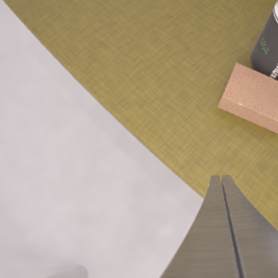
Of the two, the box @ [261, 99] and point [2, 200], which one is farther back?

Point [2, 200].

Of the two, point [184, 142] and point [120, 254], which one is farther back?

Point [120, 254].

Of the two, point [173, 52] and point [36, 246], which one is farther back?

Point [36, 246].

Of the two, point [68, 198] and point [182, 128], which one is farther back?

Point [68, 198].

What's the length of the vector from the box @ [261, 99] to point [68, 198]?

1134mm.

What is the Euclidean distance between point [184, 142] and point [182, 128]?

18mm.

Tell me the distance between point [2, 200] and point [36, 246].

300mm.

